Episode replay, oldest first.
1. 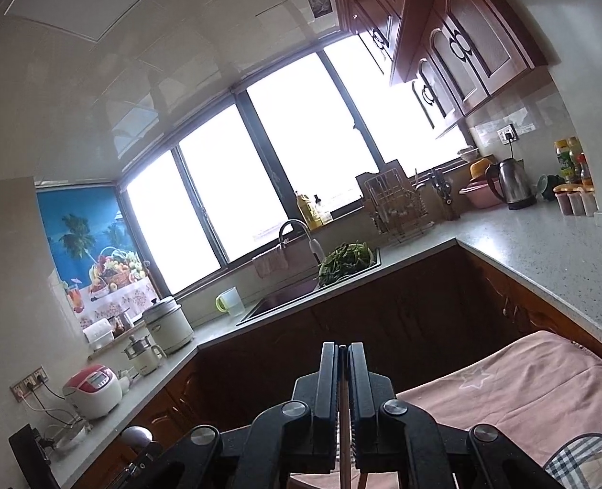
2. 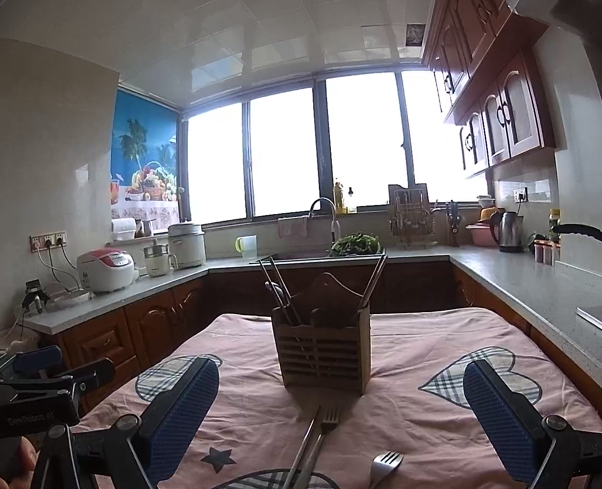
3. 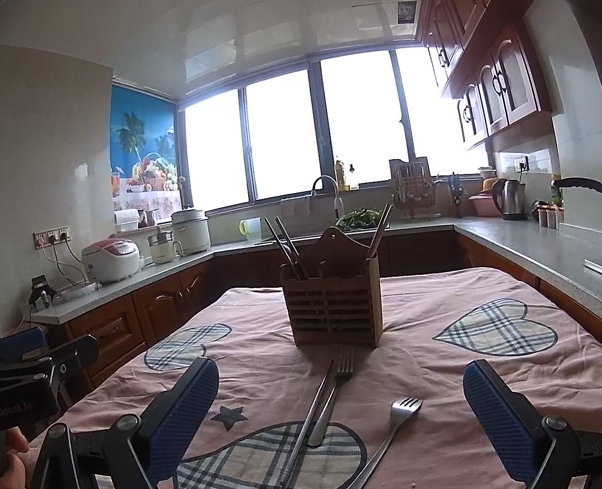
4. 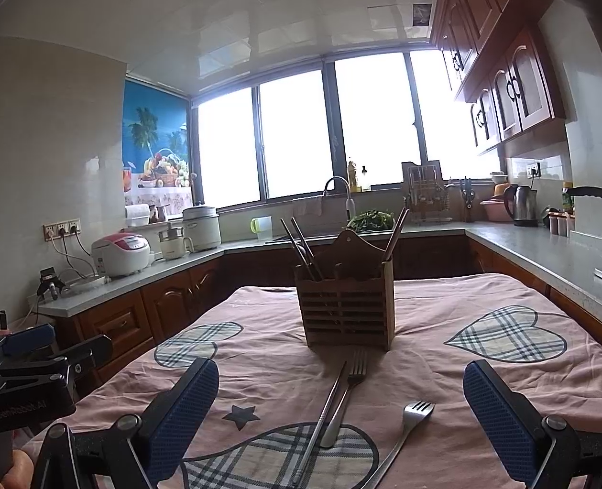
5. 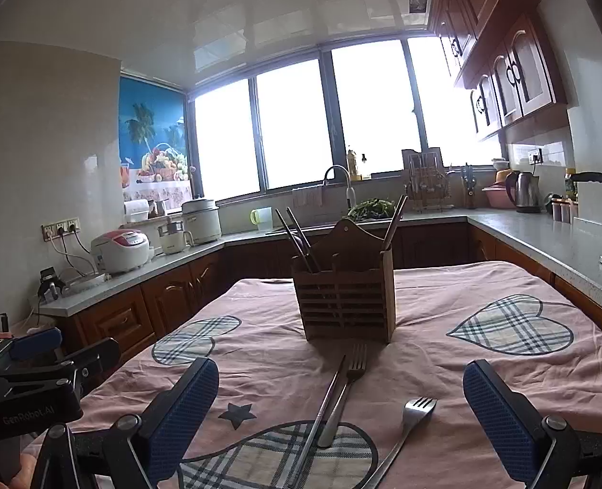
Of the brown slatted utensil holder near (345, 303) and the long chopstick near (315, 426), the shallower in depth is the long chopstick.
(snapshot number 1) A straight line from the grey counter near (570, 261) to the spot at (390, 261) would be 0.8 m long.
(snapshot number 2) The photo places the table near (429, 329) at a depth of 0.6 m.
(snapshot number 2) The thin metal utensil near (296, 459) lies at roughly 0.3 m from the camera.
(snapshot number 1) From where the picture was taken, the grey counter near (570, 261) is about 0.4 m away.
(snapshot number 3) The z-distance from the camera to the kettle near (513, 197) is 1.3 m.
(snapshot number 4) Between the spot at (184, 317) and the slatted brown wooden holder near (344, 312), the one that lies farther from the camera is the spot at (184, 317).
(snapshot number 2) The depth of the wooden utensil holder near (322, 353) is 0.4 m.
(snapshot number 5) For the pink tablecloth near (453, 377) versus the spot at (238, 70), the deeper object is the spot at (238, 70).
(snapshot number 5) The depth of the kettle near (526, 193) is 1.2 m.
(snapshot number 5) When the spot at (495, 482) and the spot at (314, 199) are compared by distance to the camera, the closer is the spot at (495, 482).
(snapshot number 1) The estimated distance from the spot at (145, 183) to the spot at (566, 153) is 2.8 m.
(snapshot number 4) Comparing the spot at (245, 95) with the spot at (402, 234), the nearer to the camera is the spot at (402, 234).
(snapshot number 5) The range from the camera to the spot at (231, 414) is 0.3 m.
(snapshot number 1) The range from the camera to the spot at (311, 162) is 2.0 m.
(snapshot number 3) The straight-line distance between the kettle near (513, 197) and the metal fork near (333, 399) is 1.5 m.
